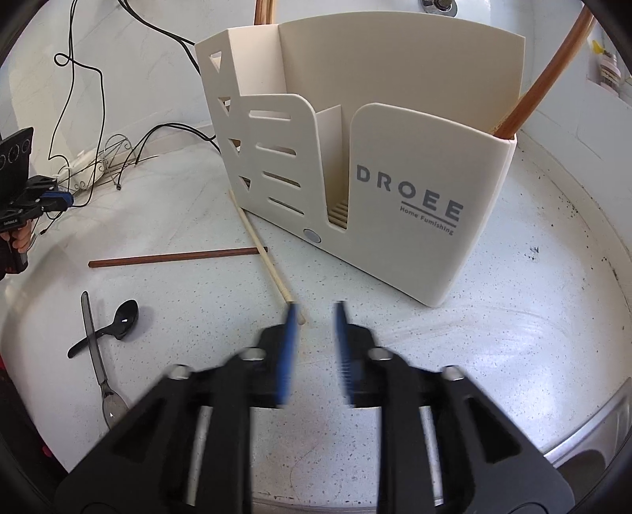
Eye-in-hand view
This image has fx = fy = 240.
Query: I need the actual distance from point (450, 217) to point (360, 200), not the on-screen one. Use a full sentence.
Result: Taking depth into account, point (450, 217) and point (360, 200) are 50 mm apart.
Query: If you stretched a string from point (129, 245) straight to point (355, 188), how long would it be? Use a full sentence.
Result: The real-world distance between point (129, 245) and point (355, 188) is approximately 269 mm.
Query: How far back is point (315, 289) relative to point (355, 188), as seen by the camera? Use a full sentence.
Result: The difference in camera distance, point (315, 289) minus point (355, 188), is 45 mm.
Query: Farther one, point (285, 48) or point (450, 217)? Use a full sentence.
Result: Between point (450, 217) and point (285, 48), the one that lies farther from the camera is point (285, 48).
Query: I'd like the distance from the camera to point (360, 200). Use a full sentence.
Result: The camera sees point (360, 200) at a depth of 129 mm.
